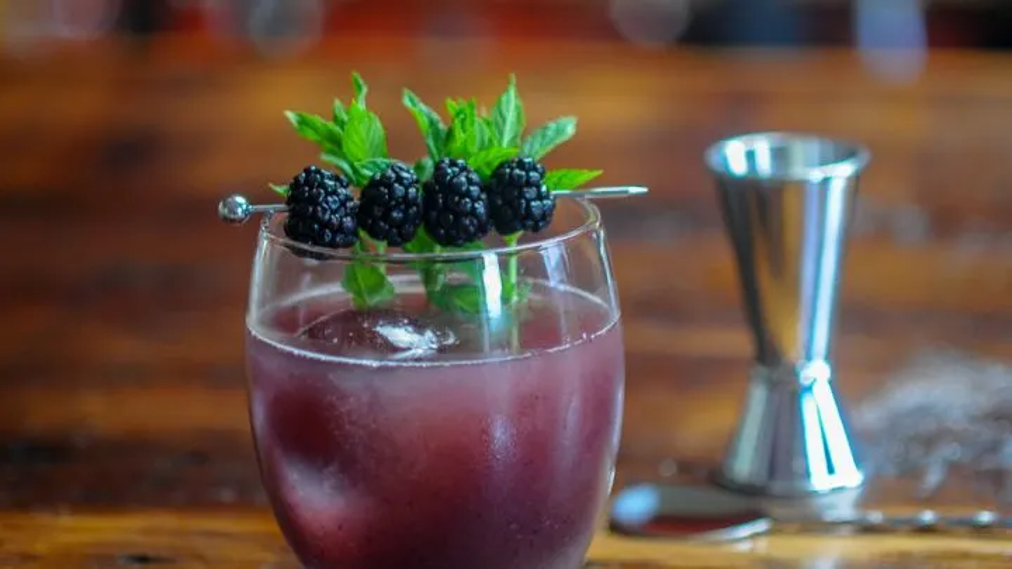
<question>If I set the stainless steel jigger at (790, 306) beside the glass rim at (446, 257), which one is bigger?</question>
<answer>The stainless steel jigger is the larger one.</answer>
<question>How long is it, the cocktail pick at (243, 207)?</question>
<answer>Best guess, 106 millimetres.</answer>
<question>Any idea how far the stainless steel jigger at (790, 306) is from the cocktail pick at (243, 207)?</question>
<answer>They're about 185 millimetres apart.</answer>
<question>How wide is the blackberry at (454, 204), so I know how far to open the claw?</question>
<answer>It measures about 16 millimetres.</answer>
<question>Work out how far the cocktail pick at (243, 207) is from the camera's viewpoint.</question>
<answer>Its depth is about 511 millimetres.</answer>
